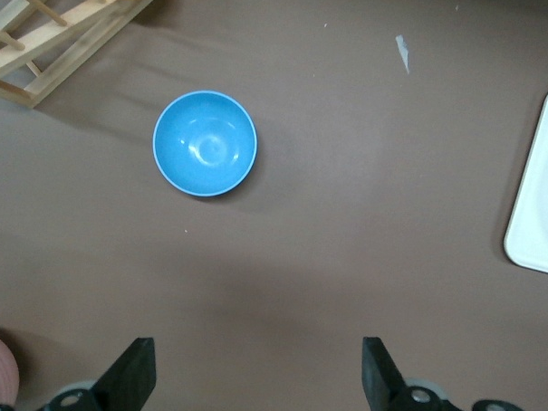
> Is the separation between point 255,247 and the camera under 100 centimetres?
yep
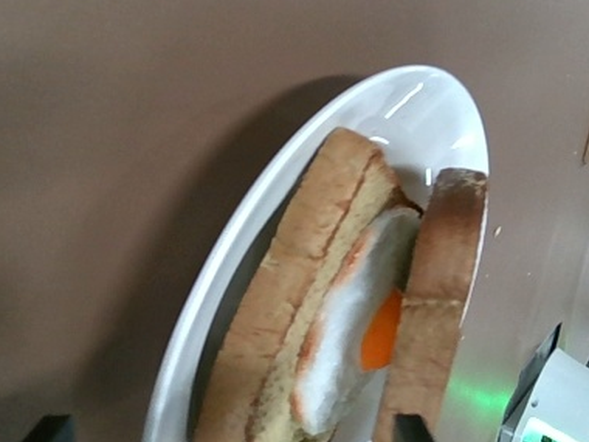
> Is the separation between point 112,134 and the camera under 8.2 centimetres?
nope
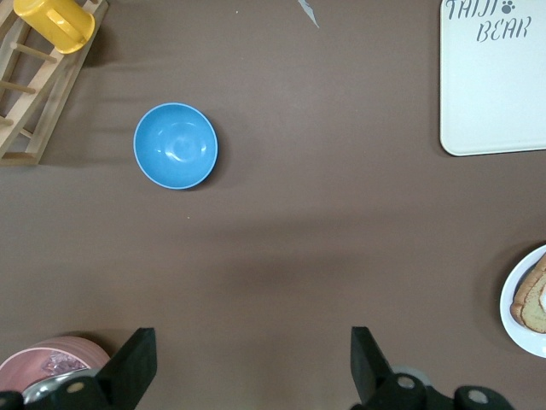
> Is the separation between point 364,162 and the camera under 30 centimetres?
nope
